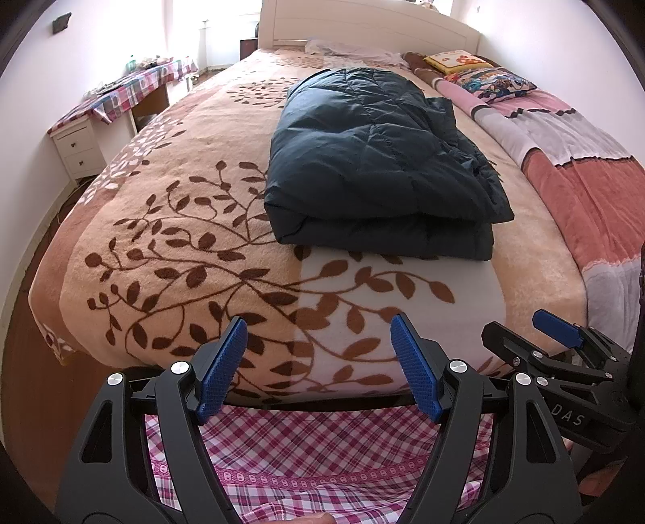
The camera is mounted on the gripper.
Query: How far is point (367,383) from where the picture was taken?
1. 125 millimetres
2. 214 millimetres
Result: 2
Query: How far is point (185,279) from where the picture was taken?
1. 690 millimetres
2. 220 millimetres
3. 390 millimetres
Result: 2
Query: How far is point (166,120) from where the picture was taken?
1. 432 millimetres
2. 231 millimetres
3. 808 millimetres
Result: 1
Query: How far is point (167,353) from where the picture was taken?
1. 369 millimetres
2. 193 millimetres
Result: 2
